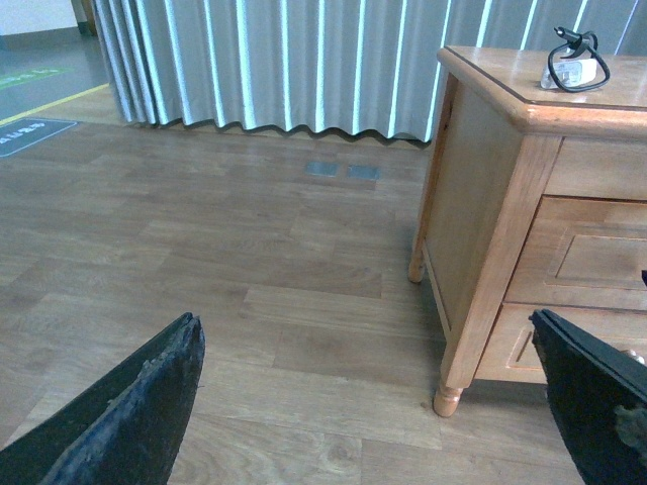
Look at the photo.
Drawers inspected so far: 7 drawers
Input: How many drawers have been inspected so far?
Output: 7 drawers
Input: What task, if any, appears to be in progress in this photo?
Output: No clear task is visible
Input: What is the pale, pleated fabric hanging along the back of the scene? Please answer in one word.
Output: Curtain
Input: The point at x=301, y=187 is how far from the camera, in centimeters?
Output: 150 centimeters
Input: Tell me how far into the scene the white charger near x=573, y=74 sits, measured from the camera. (in centimeters)
Output: 41 centimeters
Input: Determine the distance from the point at x=301, y=187 to the white charger near x=573, y=74. (in centimeters)
Output: 114 centimeters
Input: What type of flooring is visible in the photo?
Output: Wood-look plank flooring
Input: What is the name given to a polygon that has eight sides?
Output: A polygon that has eight sides is called an octagon.
